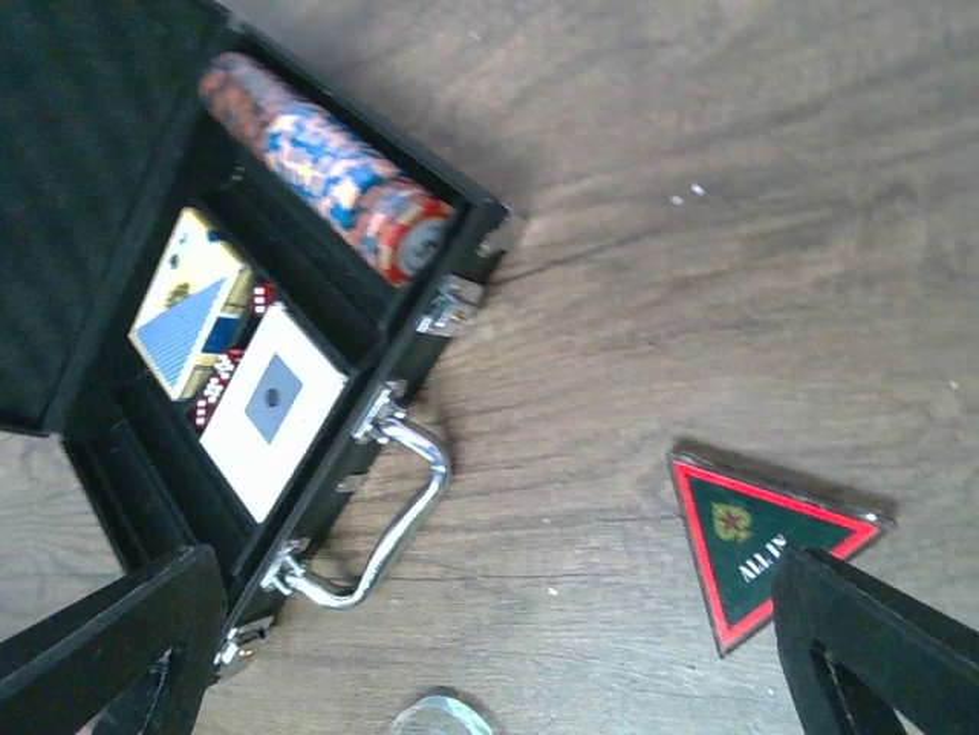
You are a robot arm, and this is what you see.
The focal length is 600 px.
**Swiping on a touchscreen showing this image from the silver latch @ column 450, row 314 straight over to the red-black triangle, would the swipe go right or left?
a. left b. right**
b

**A time-of-flight sensor at the camera times light round trips. Which gives the longer round trip: the red-black triangle or the silver handle?
a. the red-black triangle b. the silver handle**
b

**If the robot turns its camera a little to the left, does the red-black triangle move toward the middle of the view?
a. yes b. no**
b

**Suppose a cable pulls the red-black triangle and the silver handle toward the lens at the same speed. Does the red-black triangle arrive first?
a. no b. yes**
b

**From the camera's view, which way should the silver latch be slid if it is meant to get closer to the silver handle sideways: right or left?
a. right b. left**
b

**Should the camera swing left or right to bring the silver handle toward the centre of the view?
a. right b. left**
b

